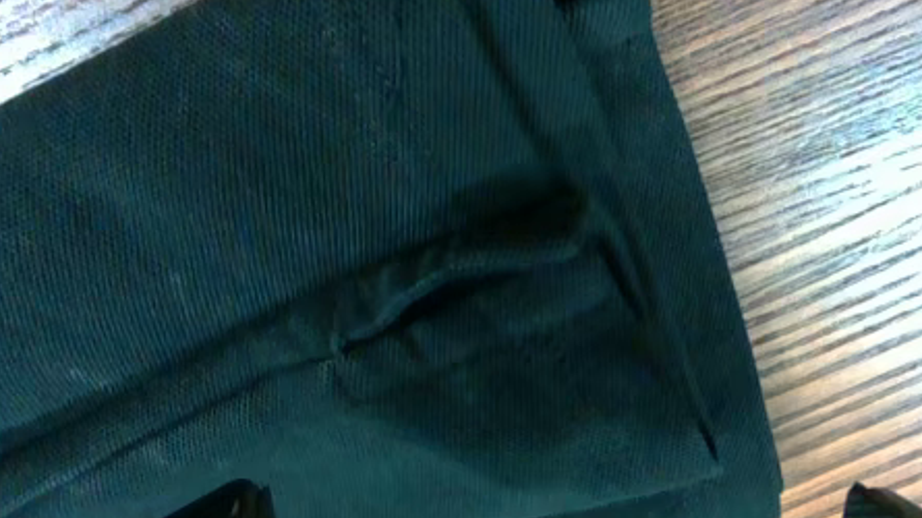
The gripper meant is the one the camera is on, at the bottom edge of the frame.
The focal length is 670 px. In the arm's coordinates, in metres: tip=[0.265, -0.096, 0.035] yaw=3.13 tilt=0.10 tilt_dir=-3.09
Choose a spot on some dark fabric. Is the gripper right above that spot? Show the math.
Dark fabric: pixel (313, 253)
Spot straight below the gripper: (541, 380)
Gap right in the image ≈ -0.039 m
Gap up in the image ≈ 0.026 m
Image right, in the arm's axes = (cos(yaw), sin(yaw)) = (cos(3.13), sin(3.13)) = (-1.000, 0.012)
Image up, in the arm's axes = (-sin(yaw), cos(yaw)) = (-0.012, -1.000)
Move = gap right × image right + gap up × image up = -0.039 × (-1.000, 0.012) + 0.026 × (-0.012, -1.000) = (0.039, -0.026) m
Target = tip + move = (0.265, -0.096) + (0.039, -0.026) = (0.304, -0.122) m
Length of the move = √(0.039² + (-0.026)²) = 0.047 m
Lined up (within 0.02 m)? 0.047 ≥ 0.02, so no
